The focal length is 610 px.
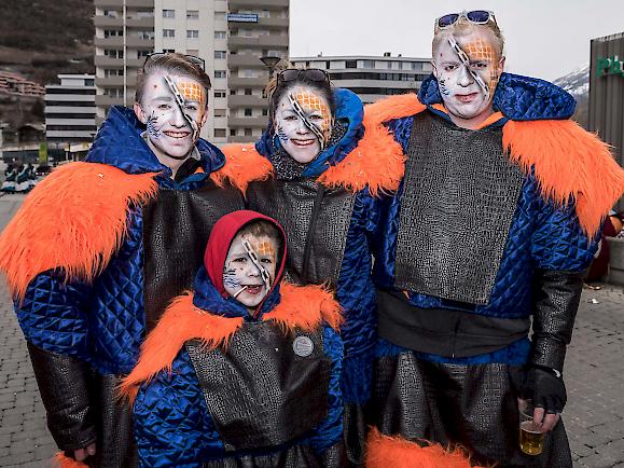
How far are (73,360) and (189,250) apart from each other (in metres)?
0.58

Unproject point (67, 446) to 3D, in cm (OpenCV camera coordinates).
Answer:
(-91, 79, 225)

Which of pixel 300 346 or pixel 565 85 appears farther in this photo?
pixel 565 85

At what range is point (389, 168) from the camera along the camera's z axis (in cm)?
250

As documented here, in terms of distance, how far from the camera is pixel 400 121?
2654mm

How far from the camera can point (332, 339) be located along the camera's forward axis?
2347mm

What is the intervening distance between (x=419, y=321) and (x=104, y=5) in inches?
2511

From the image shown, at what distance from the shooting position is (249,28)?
188 ft

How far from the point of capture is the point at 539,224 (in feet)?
7.93

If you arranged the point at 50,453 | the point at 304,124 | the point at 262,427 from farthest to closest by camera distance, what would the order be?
the point at 50,453, the point at 304,124, the point at 262,427

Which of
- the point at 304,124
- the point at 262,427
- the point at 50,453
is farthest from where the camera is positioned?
the point at 50,453

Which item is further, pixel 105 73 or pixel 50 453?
pixel 105 73

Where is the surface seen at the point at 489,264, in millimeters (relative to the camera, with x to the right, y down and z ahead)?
(696, 120, 2373)

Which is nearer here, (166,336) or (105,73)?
(166,336)

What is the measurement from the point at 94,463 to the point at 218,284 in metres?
0.88

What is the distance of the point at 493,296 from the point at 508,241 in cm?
22

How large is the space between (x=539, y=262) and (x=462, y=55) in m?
0.88

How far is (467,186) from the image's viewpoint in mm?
2432

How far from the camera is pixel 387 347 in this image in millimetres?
2520

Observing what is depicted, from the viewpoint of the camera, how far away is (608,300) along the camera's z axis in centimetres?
868

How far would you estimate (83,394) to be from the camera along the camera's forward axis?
227 cm

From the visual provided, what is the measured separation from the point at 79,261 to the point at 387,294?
3.99ft

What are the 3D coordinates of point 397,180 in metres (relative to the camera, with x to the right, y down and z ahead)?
(0.35, -0.22, 2.52)
